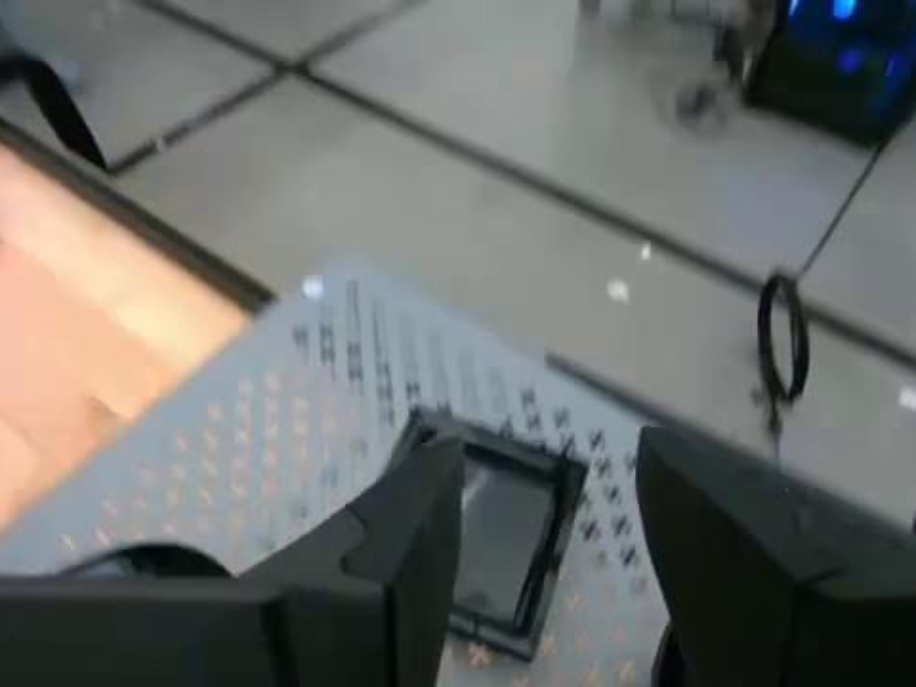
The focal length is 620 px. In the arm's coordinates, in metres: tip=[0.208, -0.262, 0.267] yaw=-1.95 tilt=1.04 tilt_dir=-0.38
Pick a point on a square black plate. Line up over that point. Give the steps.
Square black plate: at (512, 525)
Going straight down, the gripper lands at: (521, 606)
Offset right in the image: about -0.002 m
Offset up in the image: about 0.023 m
Image right, in the arm's axes = (cos(yaw), sin(yaw)) = (cos(-1.95), sin(-1.95)) = (-0.370, -0.929)
Image up, in the arm's axes = (-sin(yaw), cos(yaw)) = (0.929, -0.370)
Move = offset right * image right + offset up * image up = -0.002 * (-0.370, -0.929) + 0.023 * (0.929, -0.370) = (0.022, -0.007) m
Target = tip + move = (0.208, -0.262) + (0.022, -0.007) = (0.230, -0.269) m
Distance to move = sqrt(0.022^2 + (-0.007)^2) = 0.023 m
Lined up to begin with (within 0.02 m)? 0.023 >= 0.02, so no
